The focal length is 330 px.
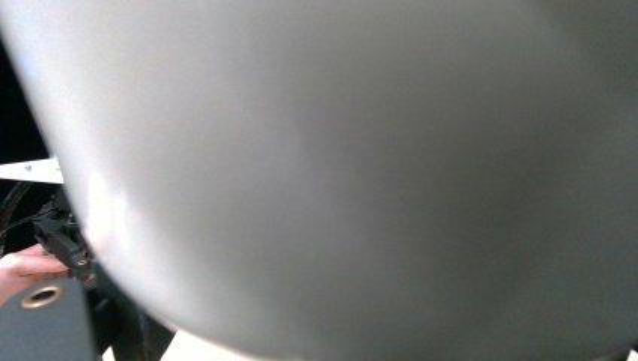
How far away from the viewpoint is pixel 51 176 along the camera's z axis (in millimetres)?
301

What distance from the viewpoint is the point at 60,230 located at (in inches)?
12.28

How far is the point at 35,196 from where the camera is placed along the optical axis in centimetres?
30.9

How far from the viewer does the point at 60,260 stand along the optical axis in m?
0.31
